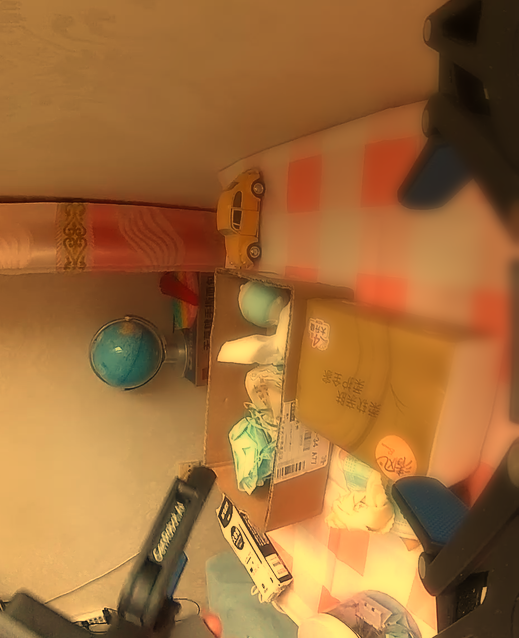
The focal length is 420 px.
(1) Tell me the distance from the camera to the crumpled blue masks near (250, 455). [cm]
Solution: 40.5 cm.
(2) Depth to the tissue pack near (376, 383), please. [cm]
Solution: 23.9 cm.
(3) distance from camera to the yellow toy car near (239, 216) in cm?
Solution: 46.6 cm.
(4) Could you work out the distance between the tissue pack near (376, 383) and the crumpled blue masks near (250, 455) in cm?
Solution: 20.9 cm.
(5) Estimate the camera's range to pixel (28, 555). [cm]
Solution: 114.2 cm.
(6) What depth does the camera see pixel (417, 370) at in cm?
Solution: 21.4 cm.
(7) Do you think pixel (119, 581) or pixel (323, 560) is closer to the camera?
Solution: Pixel (323, 560).
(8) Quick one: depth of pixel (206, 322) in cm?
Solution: 115.3 cm.
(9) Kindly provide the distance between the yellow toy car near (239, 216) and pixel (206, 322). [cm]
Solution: 70.9 cm.
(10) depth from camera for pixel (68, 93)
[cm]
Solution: 29.9 cm.
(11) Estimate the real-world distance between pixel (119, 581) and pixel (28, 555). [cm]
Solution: 37.7 cm.
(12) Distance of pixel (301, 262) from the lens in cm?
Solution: 40.8 cm.
